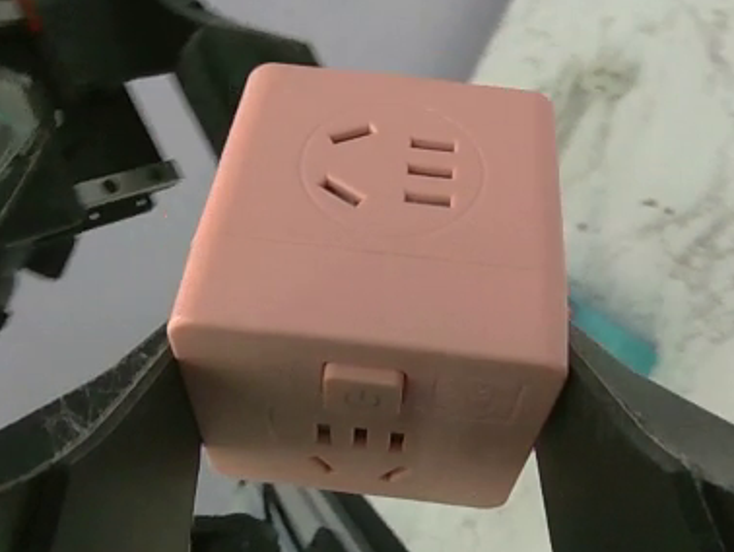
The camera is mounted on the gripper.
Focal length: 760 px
### what is distance of the spot at pixel (445,269) to the camera
[m]
0.115 m

### what depth is the spot at pixel (445,59) at
[m]
0.877 m

### The spot at pixel (647,123) is how far from the camera in m?
0.560 m

### Which one is more in the foreground, the spot at pixel (216,273) or the spot at pixel (527,512)?
the spot at pixel (216,273)

### At what distance from the camera does the spot at pixel (548,41) appear in m?
0.728 m

### How far away does the spot at pixel (476,517) sit from the point where this was shot in m?
0.547 m

### how far is the spot at pixel (647,123) from the spot at pixel (445,59) in real life
[m]
0.366 m

